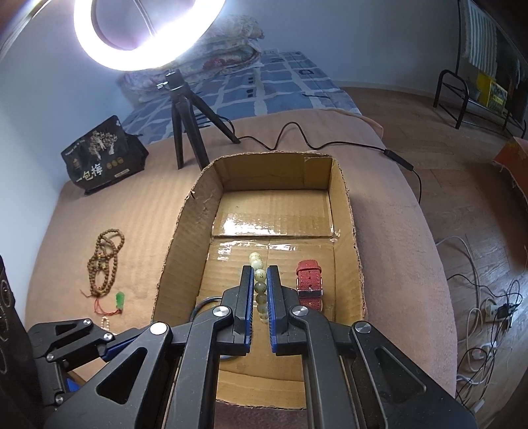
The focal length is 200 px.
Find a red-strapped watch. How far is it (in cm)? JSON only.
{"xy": [309, 270], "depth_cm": 16.1}
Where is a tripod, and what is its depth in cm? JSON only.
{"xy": [184, 99], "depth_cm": 24.8}
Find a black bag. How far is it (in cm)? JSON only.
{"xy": [107, 155], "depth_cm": 36.2}
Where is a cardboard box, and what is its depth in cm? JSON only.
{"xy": [283, 206], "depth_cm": 26.8}
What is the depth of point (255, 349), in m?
0.174
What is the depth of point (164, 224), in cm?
30.3
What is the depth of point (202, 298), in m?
0.217
